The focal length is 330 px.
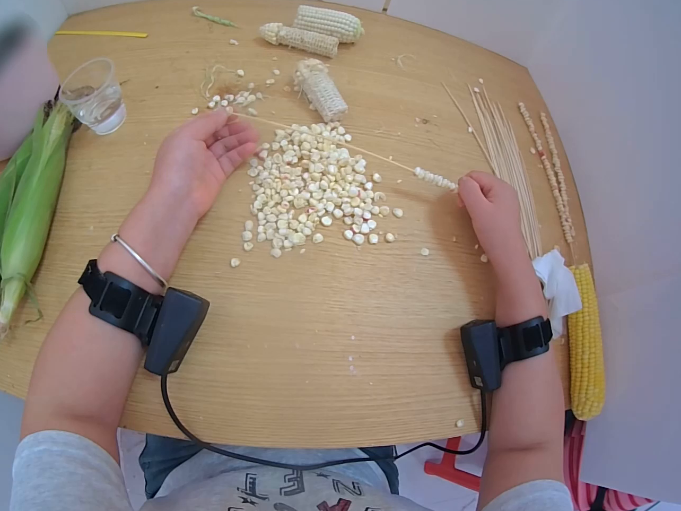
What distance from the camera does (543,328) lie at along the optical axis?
0.895 feet

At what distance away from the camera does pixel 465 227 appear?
35.5 cm

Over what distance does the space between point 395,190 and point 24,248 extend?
38.4 centimetres

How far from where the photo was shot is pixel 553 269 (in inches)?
14.13

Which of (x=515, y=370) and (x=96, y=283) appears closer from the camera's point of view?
(x=96, y=283)

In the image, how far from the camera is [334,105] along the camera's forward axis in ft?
1.079

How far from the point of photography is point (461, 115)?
410mm

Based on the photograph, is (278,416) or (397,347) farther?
(397,347)

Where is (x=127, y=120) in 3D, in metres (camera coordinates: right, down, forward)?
(-0.243, -0.165, 0.301)

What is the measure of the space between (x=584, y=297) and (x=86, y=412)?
538 mm

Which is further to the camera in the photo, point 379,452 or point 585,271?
point 379,452

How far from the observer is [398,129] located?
374mm

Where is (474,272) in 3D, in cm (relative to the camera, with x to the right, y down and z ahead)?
(15.0, 1.8, 34.3)

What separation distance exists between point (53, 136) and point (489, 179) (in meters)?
0.469

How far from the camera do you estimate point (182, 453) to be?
1.078ft

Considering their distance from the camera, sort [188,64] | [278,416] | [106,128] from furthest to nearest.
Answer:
[188,64] → [106,128] → [278,416]

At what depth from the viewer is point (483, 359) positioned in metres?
0.279

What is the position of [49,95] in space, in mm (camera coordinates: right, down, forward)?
(-338, -206, 240)

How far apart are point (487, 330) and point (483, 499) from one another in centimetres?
17.4

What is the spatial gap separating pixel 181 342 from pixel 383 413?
19.0cm

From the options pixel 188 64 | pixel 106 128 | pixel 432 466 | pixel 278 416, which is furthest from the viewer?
pixel 432 466

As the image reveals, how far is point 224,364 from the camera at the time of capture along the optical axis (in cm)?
26.0

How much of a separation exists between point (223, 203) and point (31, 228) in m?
0.202
